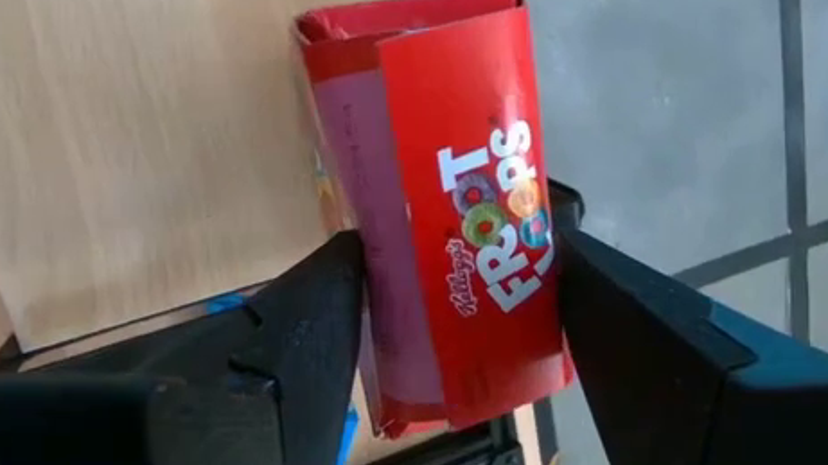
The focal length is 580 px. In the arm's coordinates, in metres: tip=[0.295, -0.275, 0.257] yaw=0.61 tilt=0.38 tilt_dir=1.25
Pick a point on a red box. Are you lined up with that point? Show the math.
Red box: pixel (455, 225)
Where the gripper would land: (467, 251)
Offset right in the picture ~ -0.009 m
Offset up in the picture ~ 0.010 m
Picture right, in the arm's axes = (cos(yaw), sin(yaw)) = (cos(0.61), sin(0.61)) = (0.820, 0.573)
Picture up, in the arm's axes = (-sin(yaw), cos(yaw)) = (-0.573, 0.820)
Move = offset right * picture right + offset up * picture up = -0.009 * (0.820, 0.573) + 0.010 * (-0.573, 0.820) = (-0.013, 0.003) m
Goal = tip + move = (0.295, -0.275) + (-0.013, 0.003) = (0.282, -0.272) m
Distance to move = sqrt((-0.013)**2 + 0.003**2) = 0.013 m
Lined up (within 0.02 m)? 0.013 < 0.02, so yes
